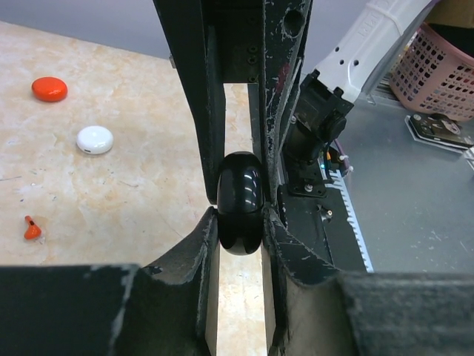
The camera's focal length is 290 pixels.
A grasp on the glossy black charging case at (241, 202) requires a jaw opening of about 0.8 inches.
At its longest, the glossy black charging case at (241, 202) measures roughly 1.8 inches.
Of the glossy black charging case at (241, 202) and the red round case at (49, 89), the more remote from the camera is the red round case.
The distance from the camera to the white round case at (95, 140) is 16.3 inches.
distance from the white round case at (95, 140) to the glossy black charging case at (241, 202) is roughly 14.4 inches
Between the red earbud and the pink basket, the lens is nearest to the red earbud.
